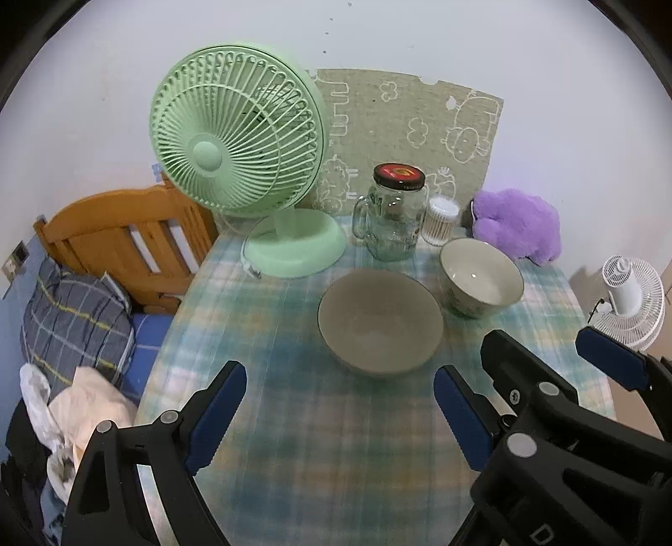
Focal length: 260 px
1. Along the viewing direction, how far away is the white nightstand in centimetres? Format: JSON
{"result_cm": null}
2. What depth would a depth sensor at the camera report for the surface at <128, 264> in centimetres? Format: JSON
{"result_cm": 61.3}
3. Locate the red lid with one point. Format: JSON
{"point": [399, 176]}
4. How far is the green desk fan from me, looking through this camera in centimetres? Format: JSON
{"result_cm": 18.8}
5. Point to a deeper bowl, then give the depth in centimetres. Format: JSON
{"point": [481, 276], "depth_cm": 34.7}
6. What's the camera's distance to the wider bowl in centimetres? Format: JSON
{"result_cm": 30.4}
